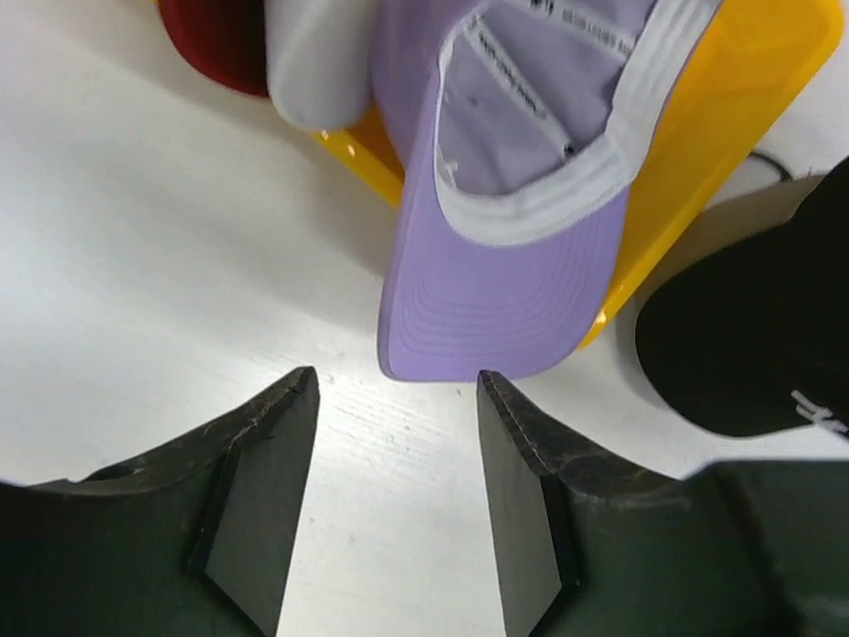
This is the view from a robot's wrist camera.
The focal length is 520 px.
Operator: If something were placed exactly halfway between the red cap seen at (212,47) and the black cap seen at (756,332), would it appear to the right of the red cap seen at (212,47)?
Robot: Yes.
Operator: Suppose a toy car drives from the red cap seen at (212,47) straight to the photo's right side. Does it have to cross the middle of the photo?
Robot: Yes.
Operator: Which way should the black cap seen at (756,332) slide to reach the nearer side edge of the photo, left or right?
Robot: Right.
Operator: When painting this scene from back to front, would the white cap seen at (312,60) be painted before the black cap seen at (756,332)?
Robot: No.
